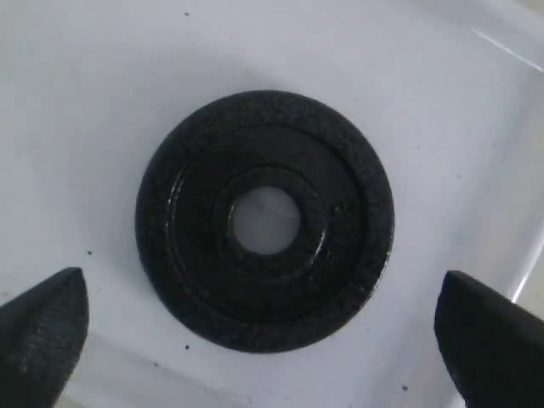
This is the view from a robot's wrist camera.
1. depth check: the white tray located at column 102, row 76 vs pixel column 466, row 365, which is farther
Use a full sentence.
Seen from the camera, of the white tray located at column 102, row 76 and pixel column 466, row 365 the further one is the white tray located at column 102, row 76.
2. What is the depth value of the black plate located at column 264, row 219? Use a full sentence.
The black plate located at column 264, row 219 appears at a camera distance of 16.1 cm.
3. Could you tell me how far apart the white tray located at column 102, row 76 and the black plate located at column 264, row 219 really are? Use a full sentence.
The segment joining the white tray located at column 102, row 76 and the black plate located at column 264, row 219 has a length of 8.1 cm.
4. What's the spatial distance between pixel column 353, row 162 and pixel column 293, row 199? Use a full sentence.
The actual distance between pixel column 353, row 162 and pixel column 293, row 199 is close to 2.6 cm.
